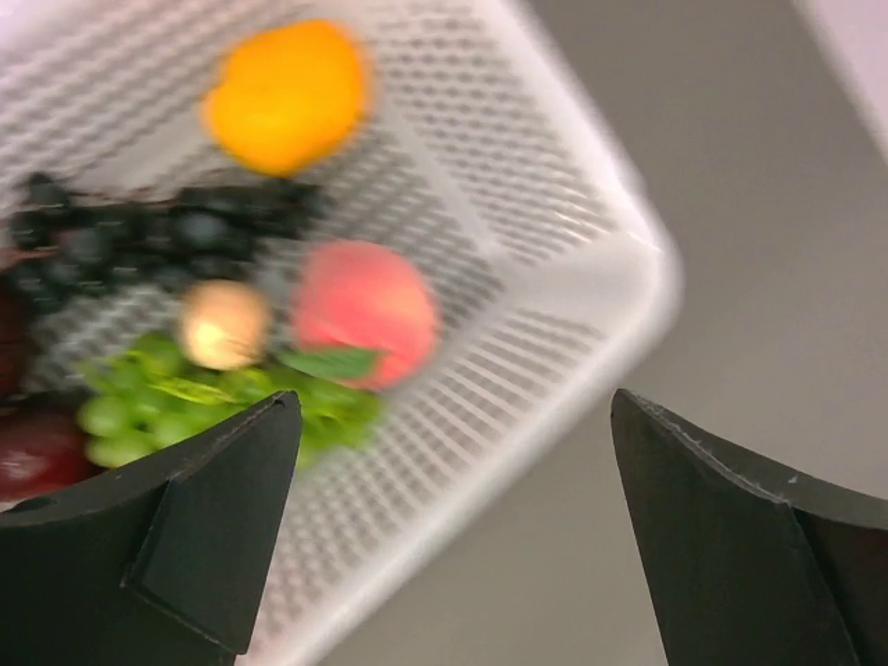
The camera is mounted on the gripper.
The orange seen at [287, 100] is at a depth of 26.9cm.
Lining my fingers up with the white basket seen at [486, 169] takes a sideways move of 2.2cm to the right.
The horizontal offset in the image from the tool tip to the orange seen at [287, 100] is 7.9cm to the left.
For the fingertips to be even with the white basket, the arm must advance 19.5cm.
